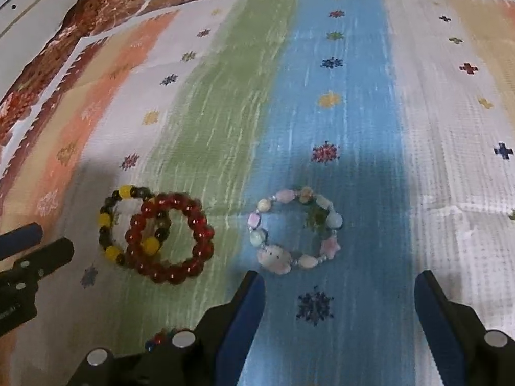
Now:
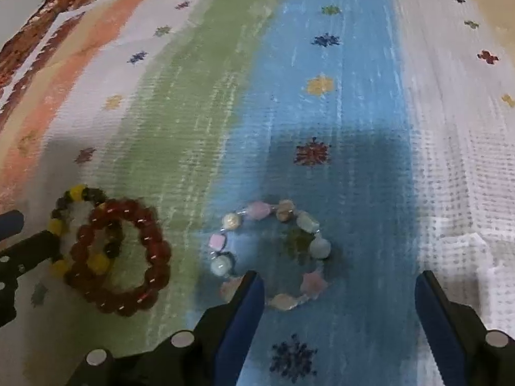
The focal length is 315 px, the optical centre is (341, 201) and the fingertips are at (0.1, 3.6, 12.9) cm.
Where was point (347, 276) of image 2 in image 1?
[355, 240]
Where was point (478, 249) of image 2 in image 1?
[457, 217]
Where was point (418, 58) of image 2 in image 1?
[407, 71]
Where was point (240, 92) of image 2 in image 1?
[264, 107]
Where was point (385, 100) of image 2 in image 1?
[381, 107]
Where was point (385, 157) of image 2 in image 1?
[382, 151]
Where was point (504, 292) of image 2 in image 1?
[480, 249]
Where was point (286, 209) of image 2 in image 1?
[307, 193]
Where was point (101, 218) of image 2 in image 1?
[152, 209]
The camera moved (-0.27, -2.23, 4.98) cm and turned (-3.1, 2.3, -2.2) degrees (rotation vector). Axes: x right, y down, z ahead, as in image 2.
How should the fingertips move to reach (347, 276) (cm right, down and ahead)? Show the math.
Same point in image 1: (355, 240)
Lens distortion: small
Corrected for the turn = (355, 240) rotated by (3.1, -2.3, 2.2) degrees = (341, 223)
Parallax in y = 223 - 276 = -53 px
Pixels from centre = 223 - 201 = 22 px
Depth = (focal length × move down - pixels from centre × move ahead) / parallax = (315 × (-2.23) - 22 × 4.98) / (-53) = (-702.45 - 109.56) / (-53) = -812.01 / (-53) = 15.3 cm
Right of the camera = (x - centre x) × depth / focal length = (347 - 341) × 15.3 / 315 = 0.3 cm
Down from the camera = (y - centre y) × depth / focal length = (276 - 201) × 15.3 / 315 = 3.6 cm
Offset = (right, down, depth) - fingertips = (0.3, 3.6, 15.3) - (0.1, 3.6, 12.9) = (0.2, 0.0, 2.4) cm
Would closing now pinch that exact spot? no
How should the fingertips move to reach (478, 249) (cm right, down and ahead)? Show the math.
Same point in image 1: (457, 217)
Lens distortion: large, but it has little effect on this depth
Corrected for the turn = (457, 217) rotated by (3.1, -2.3, 2.2) degrees = (442, 204)
Parallax in y = 204 - 249 = -45 px
Pixels from centre = 204 - 201 = 3 px
Depth = (focal length × move down - pixels from centre × move ahead) / parallax = (315 × (-2.23) - 3 × 4.98) / (-45) = (-702.45 - 14.94) / (-45) = -717.39 / (-45) = 15.9 cm
Right of the camera ≈ 7.5 cm
Down from the camera ≈ 2.6 cm
Offset = (right, down, depth) - fingertips = (7.5, 2.6, 15.9) - (0.1, 3.6, 12.9) = (7.4, -1.0, 3.0) cm
Would closing now pinch that exact spot? no
